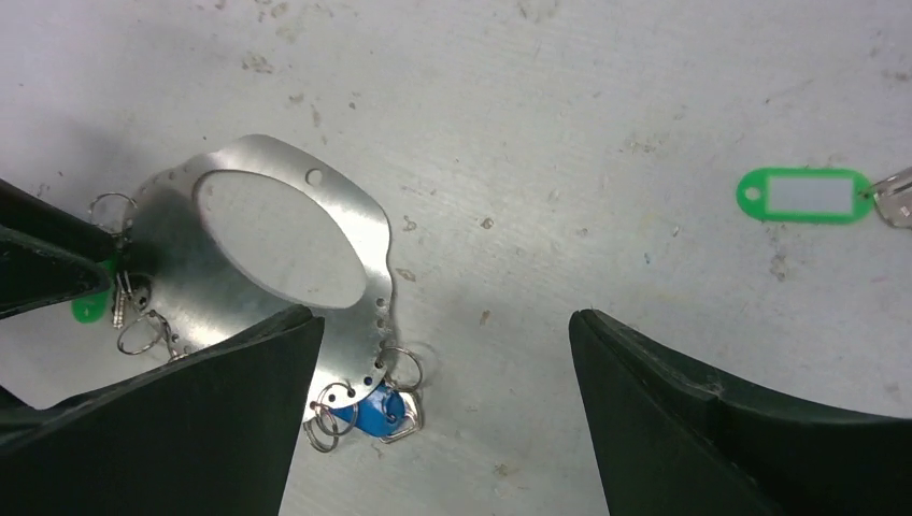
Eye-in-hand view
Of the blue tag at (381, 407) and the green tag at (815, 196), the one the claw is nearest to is the blue tag.
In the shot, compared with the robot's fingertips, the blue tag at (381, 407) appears lower.
